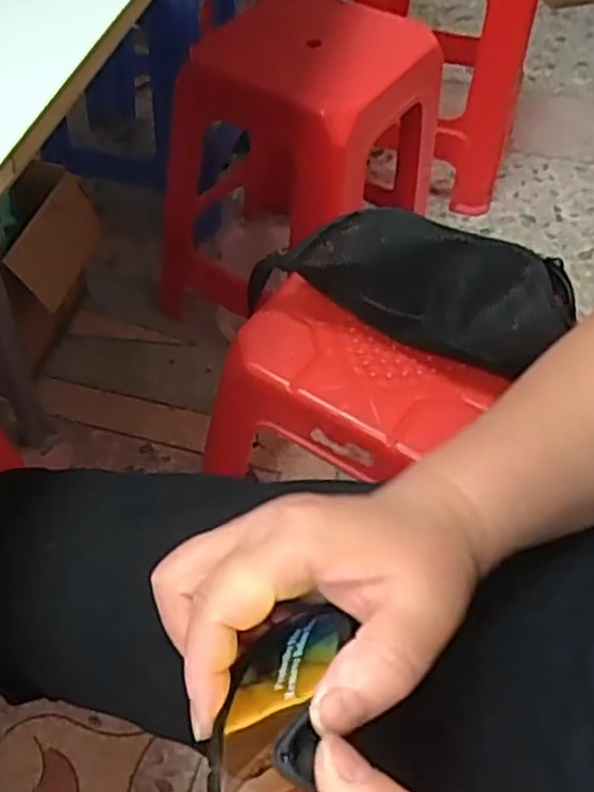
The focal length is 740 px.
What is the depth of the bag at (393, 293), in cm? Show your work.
Opposite edges: (274, 252), (571, 328)
Real size ≈ 27.8 cm
Apparent size = √((571 − 274)² + (328 − 252)²) = 307 px
Distance from the camera = focal length × real size / apparent size = 740 × 27.8 / 307 = 67.0 cm
